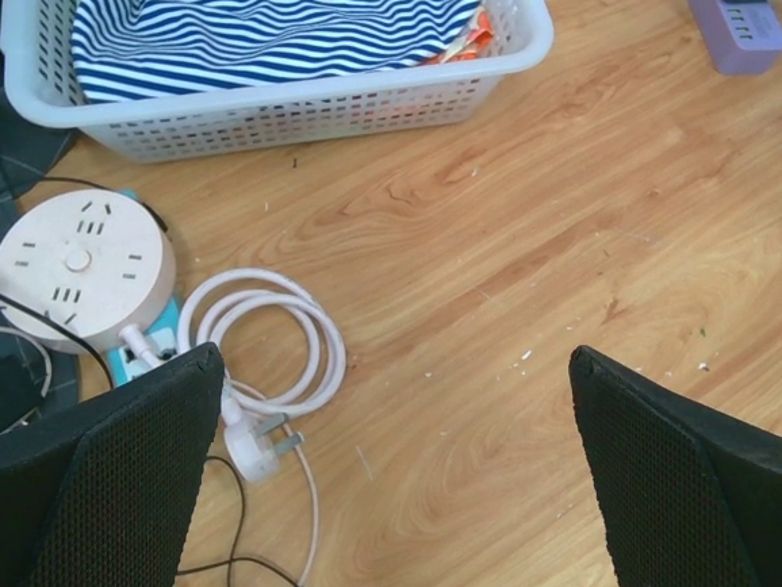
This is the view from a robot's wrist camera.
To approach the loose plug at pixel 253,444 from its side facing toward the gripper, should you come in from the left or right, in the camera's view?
Right.
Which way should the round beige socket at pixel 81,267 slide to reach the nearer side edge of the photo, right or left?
Left.
